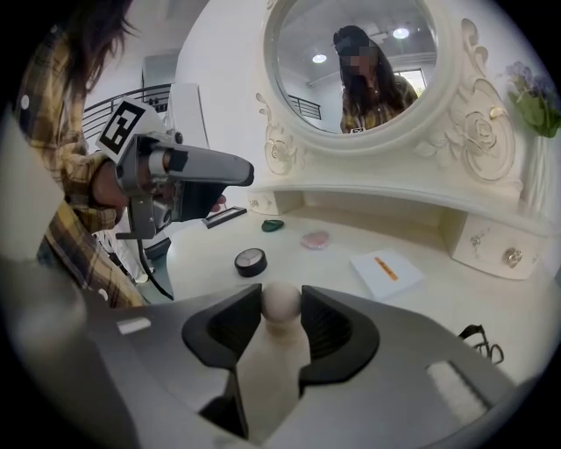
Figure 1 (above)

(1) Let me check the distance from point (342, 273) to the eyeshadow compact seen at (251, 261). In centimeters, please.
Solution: 12.7 cm.
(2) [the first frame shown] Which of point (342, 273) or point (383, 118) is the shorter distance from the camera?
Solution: Point (342, 273).
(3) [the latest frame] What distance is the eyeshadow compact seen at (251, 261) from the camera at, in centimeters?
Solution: 18.5 cm.
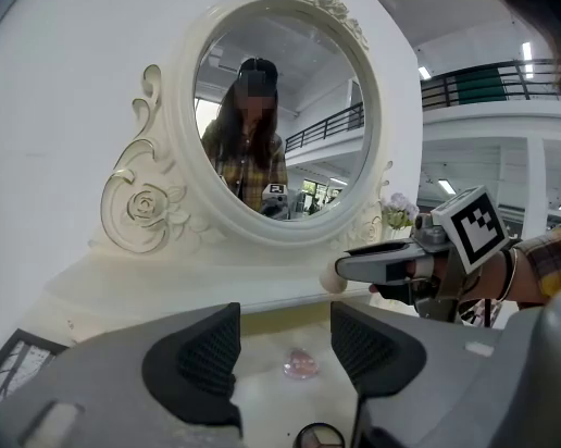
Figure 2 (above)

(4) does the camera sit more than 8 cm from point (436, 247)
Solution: Yes.
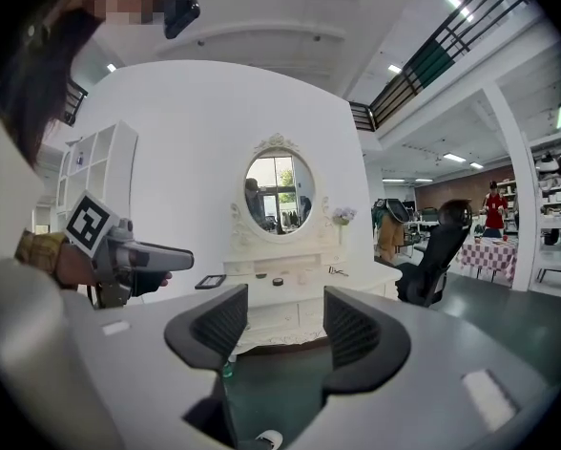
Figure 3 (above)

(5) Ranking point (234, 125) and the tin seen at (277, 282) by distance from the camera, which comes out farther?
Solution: Point (234, 125).
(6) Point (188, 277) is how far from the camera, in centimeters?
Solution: 87.8 cm.
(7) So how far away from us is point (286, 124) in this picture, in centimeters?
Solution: 88.2 cm.
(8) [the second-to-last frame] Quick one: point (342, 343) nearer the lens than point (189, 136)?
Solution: Yes.
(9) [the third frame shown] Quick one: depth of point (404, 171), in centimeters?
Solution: 365.8 cm.
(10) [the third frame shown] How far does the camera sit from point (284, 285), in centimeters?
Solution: 60.9 cm.
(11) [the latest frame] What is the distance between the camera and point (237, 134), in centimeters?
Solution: 85.8 cm.
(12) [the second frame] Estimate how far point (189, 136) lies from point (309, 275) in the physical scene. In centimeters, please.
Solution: 33.2 cm.
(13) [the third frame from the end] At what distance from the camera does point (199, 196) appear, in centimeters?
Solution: 16.4 cm.
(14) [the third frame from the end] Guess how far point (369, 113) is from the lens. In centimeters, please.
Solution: 52.9 cm.
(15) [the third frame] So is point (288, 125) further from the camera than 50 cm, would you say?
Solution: Yes.
